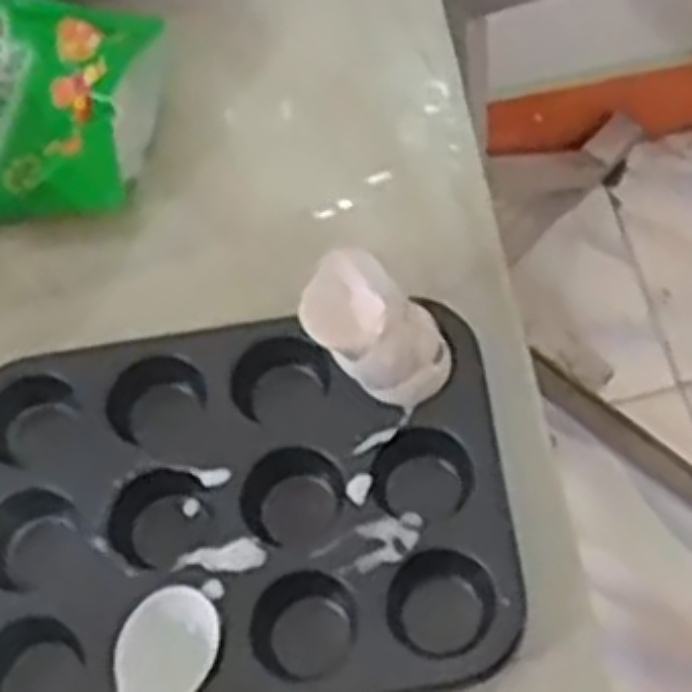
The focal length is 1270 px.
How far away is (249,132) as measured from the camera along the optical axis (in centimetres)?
71.1

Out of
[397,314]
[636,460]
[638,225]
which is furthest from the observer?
[638,225]

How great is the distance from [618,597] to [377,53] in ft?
2.470

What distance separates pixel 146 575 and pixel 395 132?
27.2 cm

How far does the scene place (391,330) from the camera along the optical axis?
58.4cm

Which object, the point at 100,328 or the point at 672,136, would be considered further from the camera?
the point at 672,136

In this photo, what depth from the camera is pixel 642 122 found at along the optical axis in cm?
153.6

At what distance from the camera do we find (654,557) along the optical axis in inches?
51.66

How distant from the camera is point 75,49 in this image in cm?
70.1

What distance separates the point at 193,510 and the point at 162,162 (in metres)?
0.202

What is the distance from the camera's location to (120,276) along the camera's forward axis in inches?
27.33

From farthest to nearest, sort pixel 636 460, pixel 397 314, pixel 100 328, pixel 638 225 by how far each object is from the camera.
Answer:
1. pixel 638 225
2. pixel 636 460
3. pixel 100 328
4. pixel 397 314

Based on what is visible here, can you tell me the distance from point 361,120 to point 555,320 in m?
0.698

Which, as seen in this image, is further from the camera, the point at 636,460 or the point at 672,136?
the point at 672,136

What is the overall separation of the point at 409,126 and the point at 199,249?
133 mm

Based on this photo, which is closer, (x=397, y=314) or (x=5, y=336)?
(x=397, y=314)

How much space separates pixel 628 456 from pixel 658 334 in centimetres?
18.1

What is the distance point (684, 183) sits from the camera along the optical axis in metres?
1.496

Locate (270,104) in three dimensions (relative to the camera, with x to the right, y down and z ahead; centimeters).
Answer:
(-4.3, -13.6, 71.8)

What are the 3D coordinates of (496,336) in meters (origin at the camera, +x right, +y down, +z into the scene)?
(0.080, -0.005, 0.669)

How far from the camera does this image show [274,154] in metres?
0.701

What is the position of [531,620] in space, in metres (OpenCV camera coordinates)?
(0.082, 0.121, 0.568)

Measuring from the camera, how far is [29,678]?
0.582m
